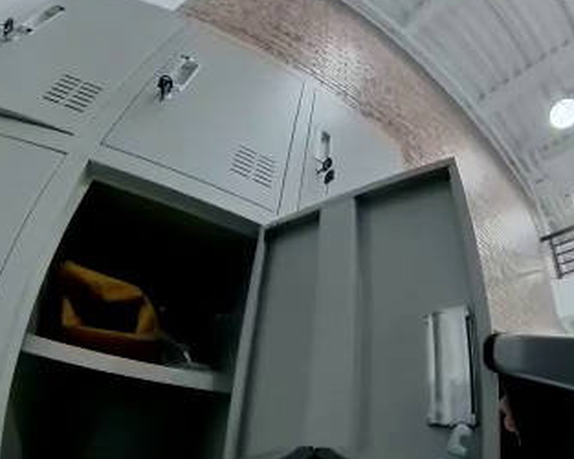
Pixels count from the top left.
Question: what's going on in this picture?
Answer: it's a tilted view of grey metal lockers, one of them hanging open, with a brick wall and a white ceiling behind.

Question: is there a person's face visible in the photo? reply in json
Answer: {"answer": "no"}

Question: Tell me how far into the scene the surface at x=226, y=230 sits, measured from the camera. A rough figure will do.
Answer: 40 cm

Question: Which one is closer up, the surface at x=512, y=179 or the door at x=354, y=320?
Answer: the door at x=354, y=320

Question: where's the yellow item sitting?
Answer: on the shelf inside the open compartment

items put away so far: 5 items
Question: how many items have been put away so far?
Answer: 5 items have been put away so far.

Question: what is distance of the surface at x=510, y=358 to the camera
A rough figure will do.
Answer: 12 cm

